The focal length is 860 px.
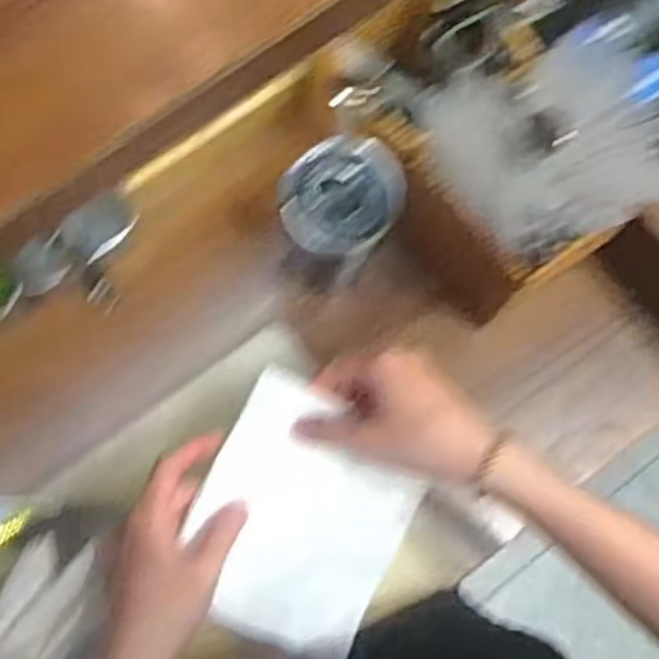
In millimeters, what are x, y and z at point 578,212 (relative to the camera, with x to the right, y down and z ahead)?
(163, -77, 573)

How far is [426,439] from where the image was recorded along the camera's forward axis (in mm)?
505

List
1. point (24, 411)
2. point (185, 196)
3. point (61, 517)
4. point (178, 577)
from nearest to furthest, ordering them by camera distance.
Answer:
point (178, 577) → point (61, 517) → point (185, 196) → point (24, 411)

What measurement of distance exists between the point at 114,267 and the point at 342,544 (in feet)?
0.959

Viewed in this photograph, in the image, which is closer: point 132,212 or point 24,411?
point 132,212

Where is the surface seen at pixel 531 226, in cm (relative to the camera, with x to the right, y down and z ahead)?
(13.3, -6.8, 57.5)

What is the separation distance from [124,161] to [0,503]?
53.5cm

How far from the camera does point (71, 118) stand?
0.458 m

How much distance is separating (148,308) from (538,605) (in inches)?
21.14

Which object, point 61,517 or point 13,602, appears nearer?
point 13,602

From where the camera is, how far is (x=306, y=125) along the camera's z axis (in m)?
0.743

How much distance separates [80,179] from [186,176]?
1.024 feet

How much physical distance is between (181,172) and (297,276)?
0.456 feet

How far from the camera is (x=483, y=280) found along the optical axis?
0.620m

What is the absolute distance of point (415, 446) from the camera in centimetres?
50.5

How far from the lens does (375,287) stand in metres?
0.769

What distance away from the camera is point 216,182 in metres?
0.733

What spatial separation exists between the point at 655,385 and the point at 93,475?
466mm

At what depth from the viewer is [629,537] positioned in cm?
47.3

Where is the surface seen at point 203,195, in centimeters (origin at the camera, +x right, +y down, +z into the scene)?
(-10.8, -11.5, 73.1)

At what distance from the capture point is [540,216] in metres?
0.576

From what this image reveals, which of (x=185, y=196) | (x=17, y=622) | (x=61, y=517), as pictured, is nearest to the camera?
(x=17, y=622)

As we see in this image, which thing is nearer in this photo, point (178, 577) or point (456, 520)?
point (178, 577)
